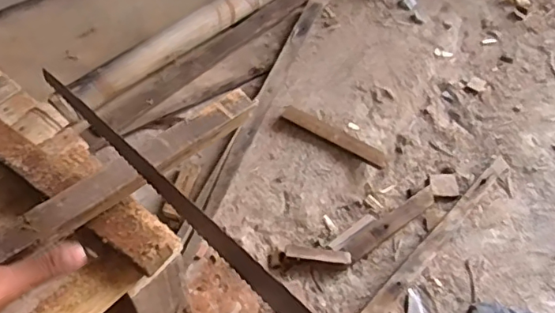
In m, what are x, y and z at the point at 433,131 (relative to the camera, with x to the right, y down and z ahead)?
(0.308, -0.049, 1.070)

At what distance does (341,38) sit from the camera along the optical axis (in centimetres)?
115.4

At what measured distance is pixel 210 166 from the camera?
37.40 inches

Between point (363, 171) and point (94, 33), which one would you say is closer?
point (363, 171)

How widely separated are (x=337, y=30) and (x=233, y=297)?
2.043 ft

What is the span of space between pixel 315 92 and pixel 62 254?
2.475 feet

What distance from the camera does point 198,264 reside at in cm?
85.4

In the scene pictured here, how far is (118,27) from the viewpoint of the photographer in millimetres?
1141

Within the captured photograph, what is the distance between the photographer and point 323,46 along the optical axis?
1138 millimetres

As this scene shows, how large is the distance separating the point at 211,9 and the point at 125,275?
2.537 ft

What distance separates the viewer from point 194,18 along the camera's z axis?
3.547ft

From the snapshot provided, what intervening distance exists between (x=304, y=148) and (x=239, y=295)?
11.86 inches

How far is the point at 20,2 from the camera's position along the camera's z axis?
3.904ft

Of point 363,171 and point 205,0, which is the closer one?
point 363,171

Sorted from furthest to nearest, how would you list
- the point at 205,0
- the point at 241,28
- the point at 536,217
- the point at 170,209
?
the point at 205,0
the point at 241,28
the point at 536,217
the point at 170,209

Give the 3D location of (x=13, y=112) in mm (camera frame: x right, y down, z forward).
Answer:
(-261, -43, 516)

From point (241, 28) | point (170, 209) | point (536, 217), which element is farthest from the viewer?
point (241, 28)

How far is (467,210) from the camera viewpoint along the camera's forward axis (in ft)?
3.158

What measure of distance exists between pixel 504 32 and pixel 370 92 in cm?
38.7

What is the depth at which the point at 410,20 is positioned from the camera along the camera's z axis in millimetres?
1191

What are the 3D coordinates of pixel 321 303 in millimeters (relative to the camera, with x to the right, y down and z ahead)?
(72, 238, 868)

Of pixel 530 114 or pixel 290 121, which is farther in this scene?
pixel 530 114

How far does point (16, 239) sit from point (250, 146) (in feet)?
2.099
